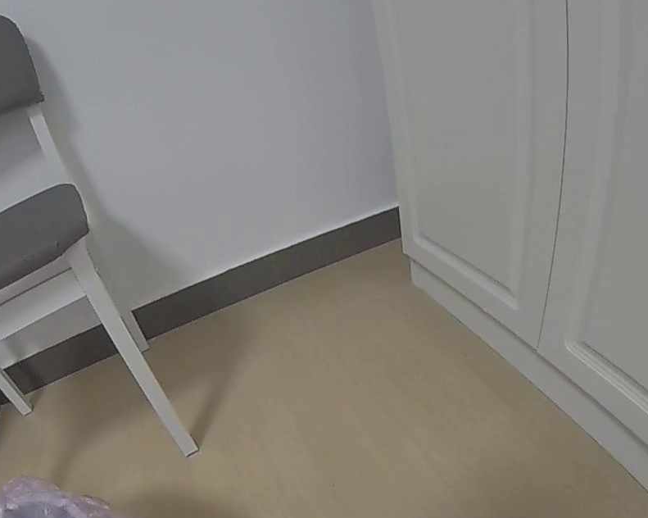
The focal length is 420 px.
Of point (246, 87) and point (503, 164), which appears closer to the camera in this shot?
point (503, 164)

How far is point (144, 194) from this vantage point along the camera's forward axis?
0.86 metres

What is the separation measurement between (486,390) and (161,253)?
2.396 feet

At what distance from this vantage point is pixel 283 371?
80.3 cm

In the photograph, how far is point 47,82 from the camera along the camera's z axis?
69.8 centimetres

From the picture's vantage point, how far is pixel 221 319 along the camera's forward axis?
999mm

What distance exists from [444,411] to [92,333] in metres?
0.79

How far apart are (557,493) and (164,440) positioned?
2.155ft

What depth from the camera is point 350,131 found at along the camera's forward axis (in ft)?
3.32

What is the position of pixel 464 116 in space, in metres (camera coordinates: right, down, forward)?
(0.206, -0.213, 0.615)

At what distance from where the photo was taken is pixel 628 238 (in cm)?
41.8

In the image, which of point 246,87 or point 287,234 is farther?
point 287,234

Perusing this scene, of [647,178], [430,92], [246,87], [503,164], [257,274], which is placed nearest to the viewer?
[647,178]

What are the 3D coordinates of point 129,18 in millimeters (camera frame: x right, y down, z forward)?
(-353, -468, 724)

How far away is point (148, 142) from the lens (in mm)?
828

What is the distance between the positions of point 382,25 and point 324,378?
63.4 centimetres

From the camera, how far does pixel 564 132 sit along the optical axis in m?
0.46

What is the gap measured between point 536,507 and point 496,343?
31.6 centimetres

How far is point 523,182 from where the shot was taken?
1.800ft

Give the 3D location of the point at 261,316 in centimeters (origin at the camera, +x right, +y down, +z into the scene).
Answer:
(-14.5, 13.2, 97.6)

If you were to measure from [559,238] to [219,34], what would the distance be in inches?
28.16

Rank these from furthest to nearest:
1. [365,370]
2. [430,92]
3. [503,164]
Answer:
[365,370], [430,92], [503,164]

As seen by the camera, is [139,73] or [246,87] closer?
[139,73]
